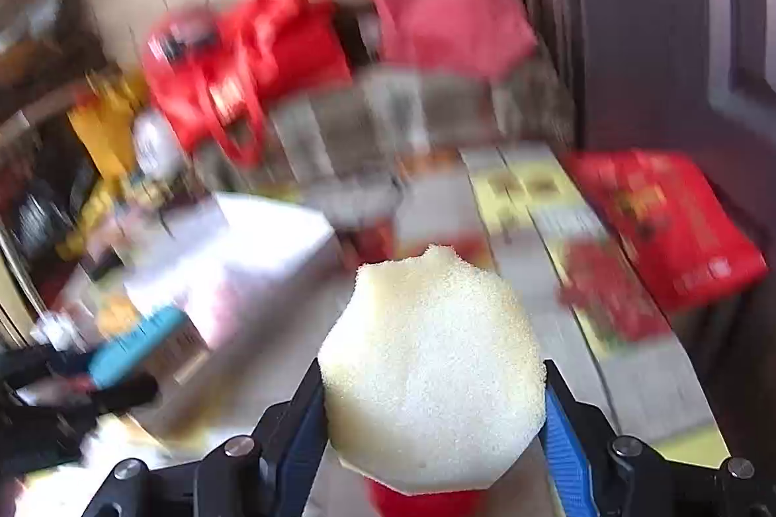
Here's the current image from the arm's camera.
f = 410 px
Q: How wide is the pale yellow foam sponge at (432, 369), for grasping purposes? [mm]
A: 60 mm.
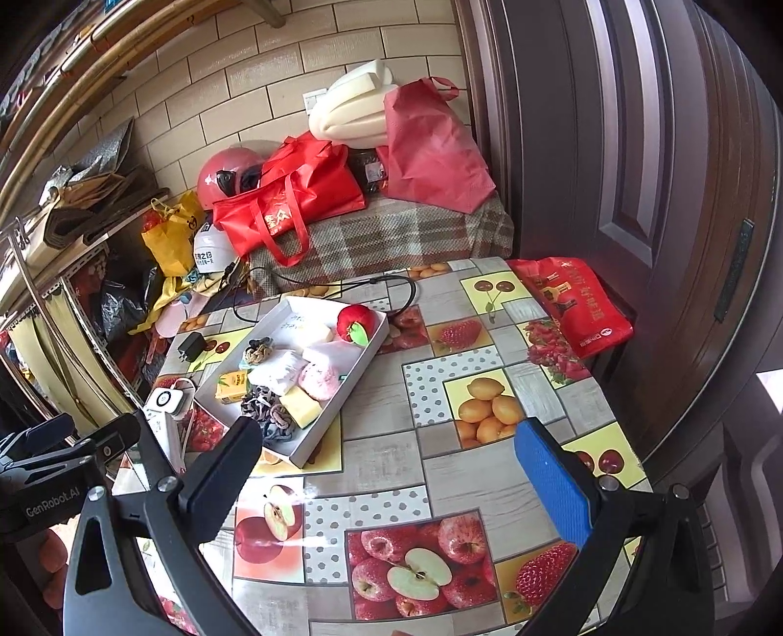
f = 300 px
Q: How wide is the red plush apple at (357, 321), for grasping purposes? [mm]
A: 69 mm.
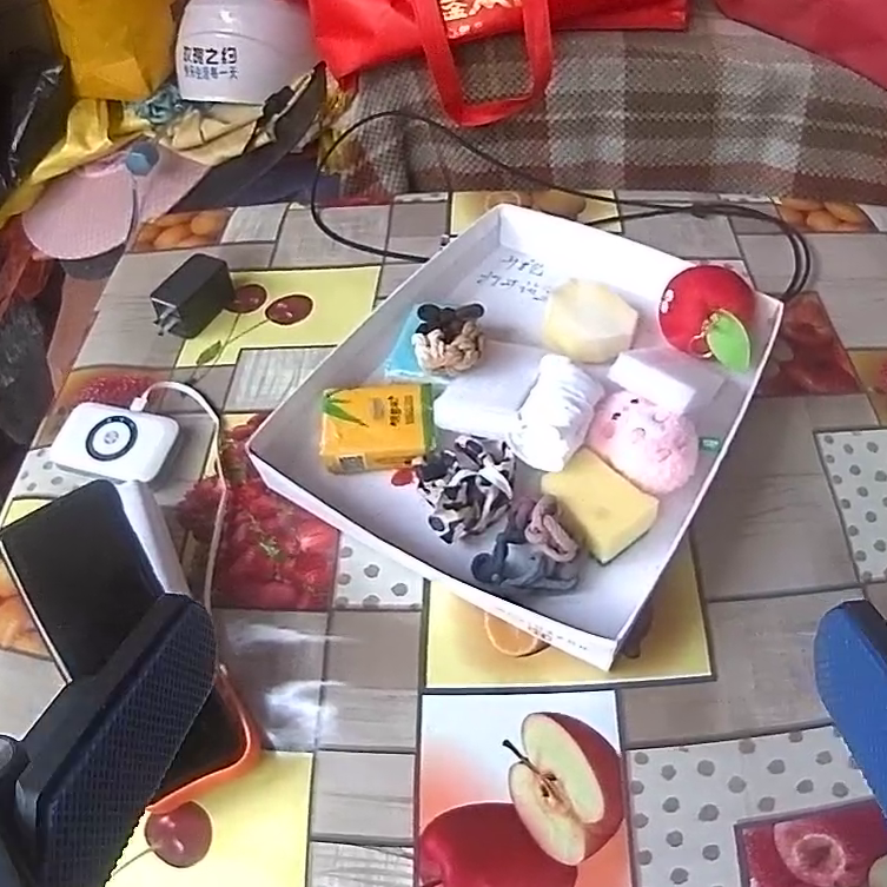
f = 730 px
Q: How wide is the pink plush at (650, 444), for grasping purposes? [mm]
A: 67 mm.
